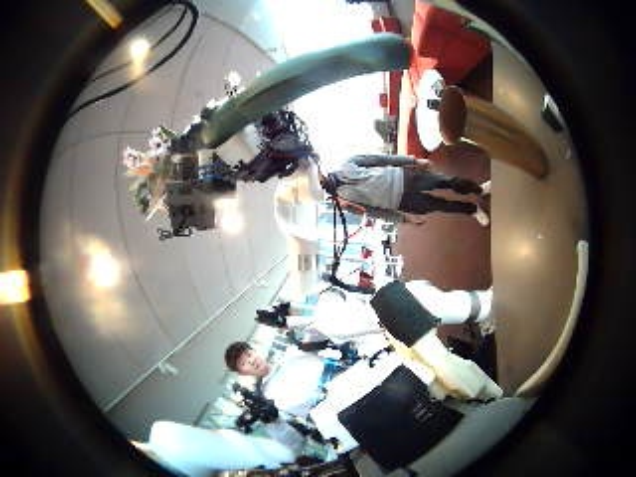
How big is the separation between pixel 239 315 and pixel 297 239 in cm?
240.9

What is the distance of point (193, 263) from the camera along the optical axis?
141.4 cm

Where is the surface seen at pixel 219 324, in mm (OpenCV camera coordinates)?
(-1319, 1266, 1688)

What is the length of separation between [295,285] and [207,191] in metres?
0.307

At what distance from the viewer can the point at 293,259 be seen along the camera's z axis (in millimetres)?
393

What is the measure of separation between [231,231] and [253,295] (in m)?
1.208

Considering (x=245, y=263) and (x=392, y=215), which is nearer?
(x=392, y=215)

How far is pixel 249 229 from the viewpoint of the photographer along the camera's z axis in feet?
7.586

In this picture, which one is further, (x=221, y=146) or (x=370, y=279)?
(x=370, y=279)

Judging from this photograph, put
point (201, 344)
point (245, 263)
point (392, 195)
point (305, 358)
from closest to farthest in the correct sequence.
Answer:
point (305, 358), point (392, 195), point (201, 344), point (245, 263)

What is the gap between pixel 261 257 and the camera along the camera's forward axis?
8.698ft

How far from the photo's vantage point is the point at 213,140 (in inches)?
4.99

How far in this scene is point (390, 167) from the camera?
0.990 meters

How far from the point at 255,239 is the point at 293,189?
229.9 cm

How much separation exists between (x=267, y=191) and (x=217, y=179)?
9.014ft

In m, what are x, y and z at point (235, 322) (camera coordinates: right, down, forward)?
(-1.227, 1.386, 1.982)

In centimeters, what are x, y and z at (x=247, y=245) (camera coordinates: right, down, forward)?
(-106.4, 17.0, 229.5)

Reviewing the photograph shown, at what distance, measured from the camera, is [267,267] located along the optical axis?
2.820 m

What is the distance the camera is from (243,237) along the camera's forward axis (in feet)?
7.191

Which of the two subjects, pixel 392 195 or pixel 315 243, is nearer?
pixel 315 243

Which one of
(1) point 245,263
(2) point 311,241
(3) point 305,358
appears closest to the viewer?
(2) point 311,241

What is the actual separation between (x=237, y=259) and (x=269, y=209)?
114.3 centimetres

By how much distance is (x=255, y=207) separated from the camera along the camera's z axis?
241.4 centimetres
